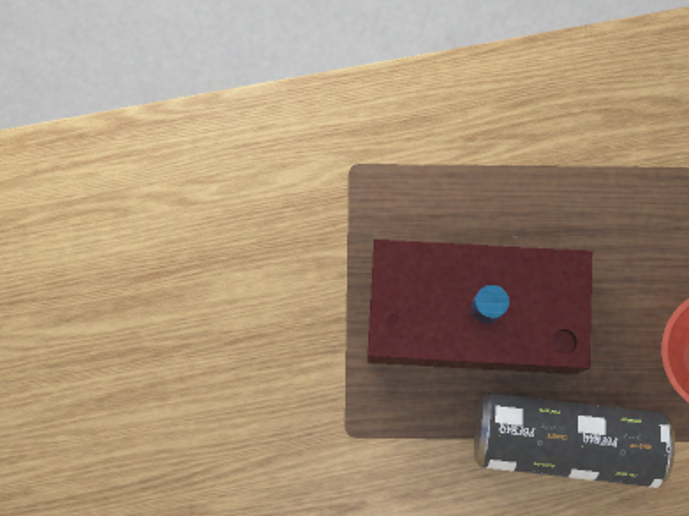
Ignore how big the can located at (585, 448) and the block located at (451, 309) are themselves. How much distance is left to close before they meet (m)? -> Approx. 0.02 m.
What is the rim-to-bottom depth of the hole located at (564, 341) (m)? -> Approx. 0.01 m.
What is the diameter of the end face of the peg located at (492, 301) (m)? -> Approx. 0.02 m.
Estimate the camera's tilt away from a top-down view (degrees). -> Approx. 11 degrees.
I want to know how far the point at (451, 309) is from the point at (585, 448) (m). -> Approx. 0.13 m.
